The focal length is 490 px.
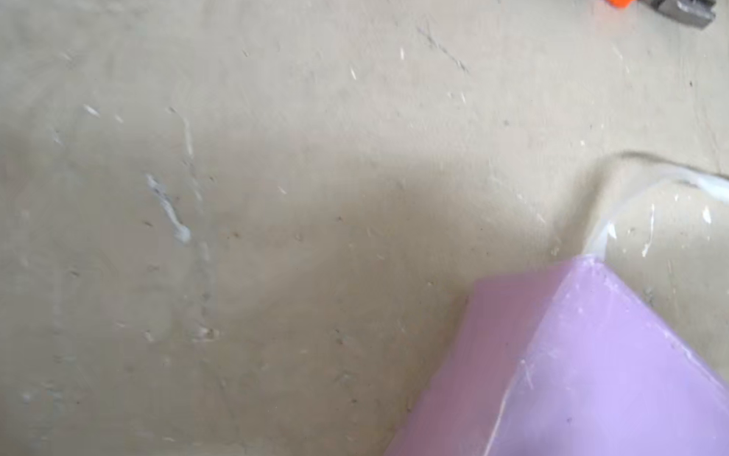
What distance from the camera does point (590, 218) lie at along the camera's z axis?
0.765ft

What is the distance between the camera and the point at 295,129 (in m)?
0.22

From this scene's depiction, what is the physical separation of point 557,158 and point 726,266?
0.12m

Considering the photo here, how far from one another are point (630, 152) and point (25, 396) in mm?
273

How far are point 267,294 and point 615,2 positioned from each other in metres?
0.25

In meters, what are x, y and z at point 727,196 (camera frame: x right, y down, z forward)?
(0.214, -0.019, 0.259)

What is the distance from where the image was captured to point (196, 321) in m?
0.18

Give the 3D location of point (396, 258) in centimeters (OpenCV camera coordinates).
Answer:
(1.4, 1.2, 20.6)

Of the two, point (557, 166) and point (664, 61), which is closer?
point (557, 166)

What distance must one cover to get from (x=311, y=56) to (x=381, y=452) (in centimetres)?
15.6

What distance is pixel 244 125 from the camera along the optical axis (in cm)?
21.3

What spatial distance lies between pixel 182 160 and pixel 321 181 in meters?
0.05

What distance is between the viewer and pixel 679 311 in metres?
0.23

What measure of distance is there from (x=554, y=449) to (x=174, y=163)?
16.1cm

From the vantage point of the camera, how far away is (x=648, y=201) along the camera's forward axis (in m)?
0.24

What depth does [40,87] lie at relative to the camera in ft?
0.67

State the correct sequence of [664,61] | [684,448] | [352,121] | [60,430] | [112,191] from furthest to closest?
[664,61] → [352,121] → [112,191] → [60,430] → [684,448]

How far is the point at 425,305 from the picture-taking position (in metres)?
0.20

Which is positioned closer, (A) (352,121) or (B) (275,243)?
(B) (275,243)

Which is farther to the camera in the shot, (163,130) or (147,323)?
(163,130)

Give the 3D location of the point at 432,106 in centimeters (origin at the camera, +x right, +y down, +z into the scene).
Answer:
(3.3, -5.2, 23.5)

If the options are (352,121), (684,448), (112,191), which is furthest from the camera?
(352,121)

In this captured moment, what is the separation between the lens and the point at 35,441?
16.5 centimetres
